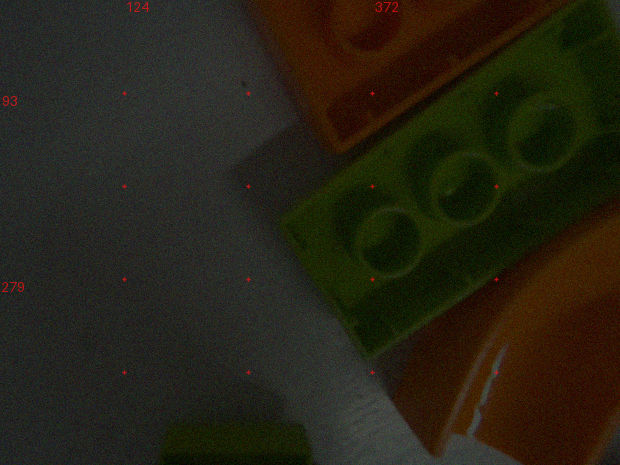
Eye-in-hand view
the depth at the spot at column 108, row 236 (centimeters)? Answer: 7.8 cm.
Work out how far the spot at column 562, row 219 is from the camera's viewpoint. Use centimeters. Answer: 8.4 cm.
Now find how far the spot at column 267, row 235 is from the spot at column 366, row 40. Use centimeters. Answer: 3.9 cm.
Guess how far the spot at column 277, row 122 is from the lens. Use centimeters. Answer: 8.3 cm.
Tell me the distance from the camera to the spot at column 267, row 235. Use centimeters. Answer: 8.5 cm.
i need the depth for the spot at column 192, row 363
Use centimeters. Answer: 8.5 cm.
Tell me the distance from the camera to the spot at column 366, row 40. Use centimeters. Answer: 7.7 cm.
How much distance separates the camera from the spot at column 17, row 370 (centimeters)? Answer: 7.7 cm.
